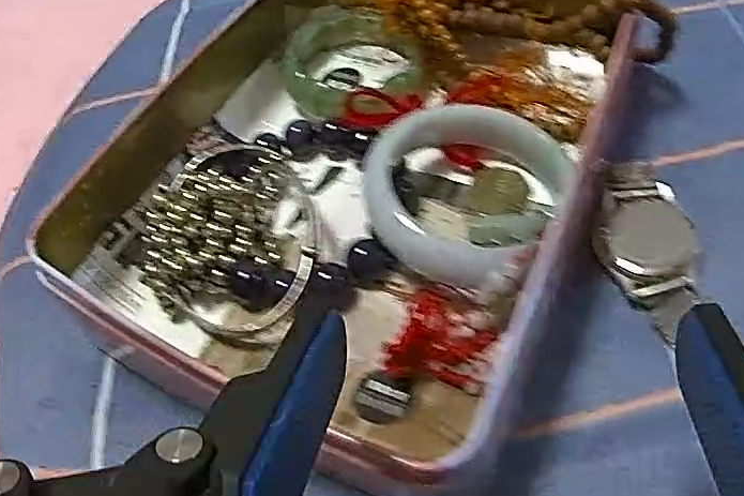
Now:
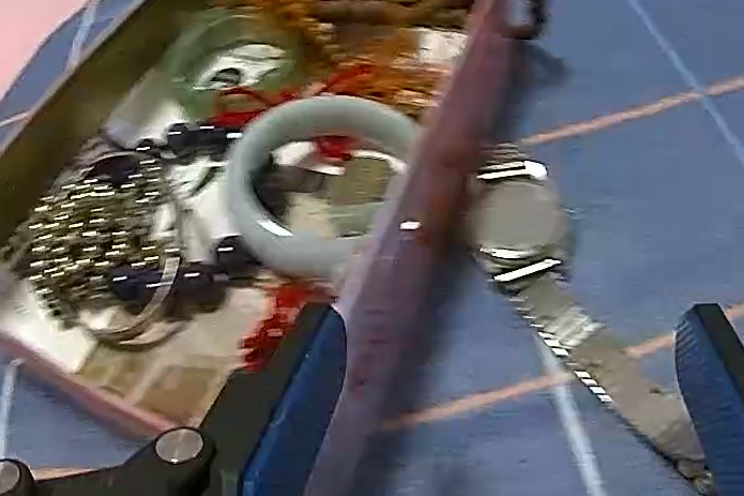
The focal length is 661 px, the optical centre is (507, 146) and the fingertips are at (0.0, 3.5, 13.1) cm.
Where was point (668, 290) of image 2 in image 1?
out of view
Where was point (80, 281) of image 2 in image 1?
[200, 274]
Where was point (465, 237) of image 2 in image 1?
[600, 252]
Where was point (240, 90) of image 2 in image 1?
[368, 92]
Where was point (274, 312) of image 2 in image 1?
[411, 318]
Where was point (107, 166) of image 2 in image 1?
[226, 158]
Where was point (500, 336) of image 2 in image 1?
[636, 349]
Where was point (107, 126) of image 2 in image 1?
[220, 117]
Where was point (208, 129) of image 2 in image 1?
[330, 128]
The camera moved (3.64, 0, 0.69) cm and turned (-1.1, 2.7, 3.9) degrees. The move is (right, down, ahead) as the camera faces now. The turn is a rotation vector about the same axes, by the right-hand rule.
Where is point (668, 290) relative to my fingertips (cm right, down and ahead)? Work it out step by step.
In image 1: out of view, so can't triangulate
Estimated depth ≈ 19.9 cm
Right of the camera ≈ 5.0 cm
Down from the camera ≈ 4.5 cm
Offset = (right, down, depth) - fingertips = (5.0, 4.5, 19.9) - (0.0, 3.5, 13.1) = (5.0, 1.0, 6.8) cm
Between the fingers? no
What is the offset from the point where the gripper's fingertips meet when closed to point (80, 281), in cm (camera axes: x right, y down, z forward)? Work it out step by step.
In image 1: (200, 274)
Lens distortion: too large to triangulate
Estimated depth ≈ 18.4 cm
Right of the camera ≈ -14.3 cm
Down from the camera ≈ 4.5 cm
Offset = (right, down, depth) - fingertips = (-14.3, 4.5, 18.4) - (0.0, 3.5, 13.1) = (-14.3, 1.0, 5.3) cm
Between the fingers? no
